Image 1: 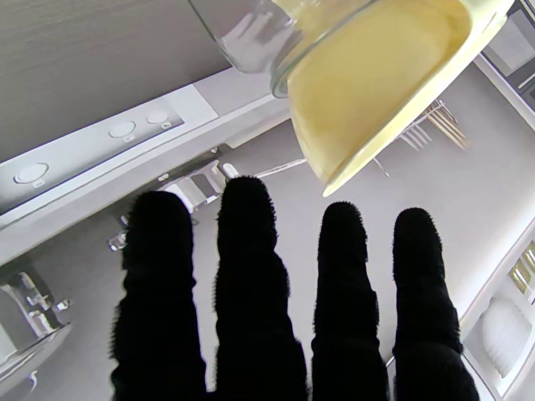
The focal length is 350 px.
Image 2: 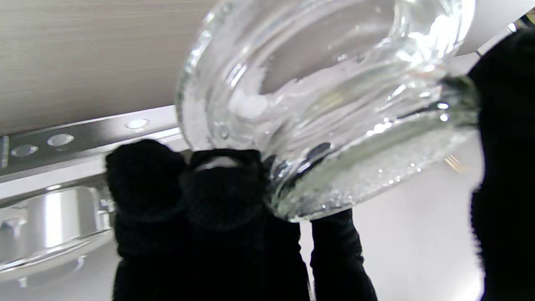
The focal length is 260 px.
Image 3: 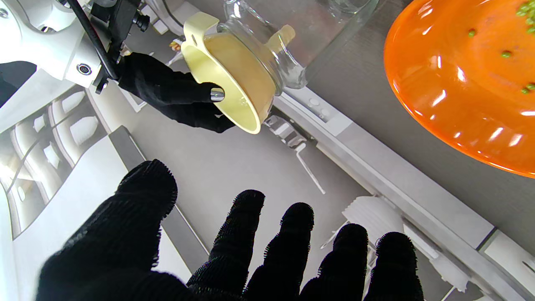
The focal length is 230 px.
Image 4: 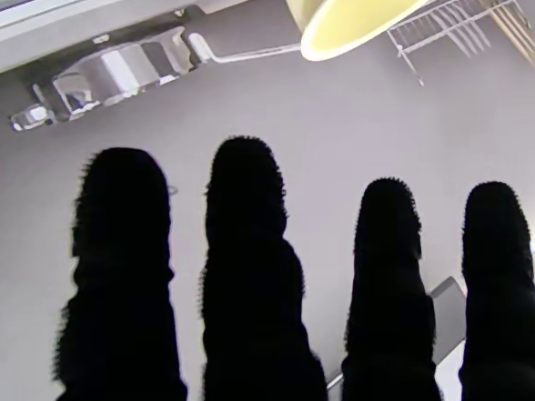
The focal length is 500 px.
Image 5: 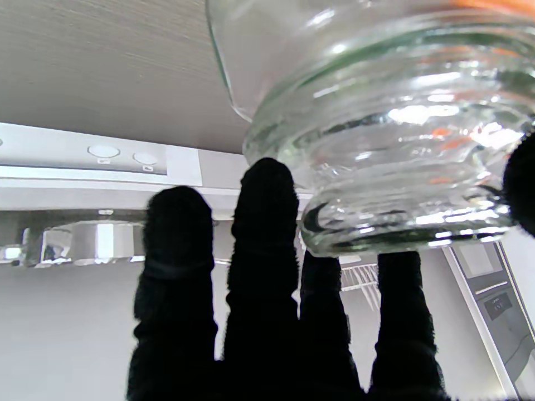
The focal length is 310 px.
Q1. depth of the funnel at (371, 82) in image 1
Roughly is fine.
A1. approximately 131 mm

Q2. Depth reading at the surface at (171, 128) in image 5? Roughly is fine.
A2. approximately 369 mm

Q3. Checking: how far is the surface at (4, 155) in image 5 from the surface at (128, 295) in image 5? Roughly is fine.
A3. approximately 184 mm

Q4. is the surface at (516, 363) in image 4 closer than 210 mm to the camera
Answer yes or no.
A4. yes

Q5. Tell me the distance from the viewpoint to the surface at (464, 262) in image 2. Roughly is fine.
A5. approximately 396 mm

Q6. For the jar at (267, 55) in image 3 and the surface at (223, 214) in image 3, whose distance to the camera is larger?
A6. the surface at (223, 214) in image 3

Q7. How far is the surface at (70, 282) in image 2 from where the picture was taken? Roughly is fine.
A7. approximately 275 mm

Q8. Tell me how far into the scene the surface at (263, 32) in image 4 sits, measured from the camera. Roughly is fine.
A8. approximately 467 mm

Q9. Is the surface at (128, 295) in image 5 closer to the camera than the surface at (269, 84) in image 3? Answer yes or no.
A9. no

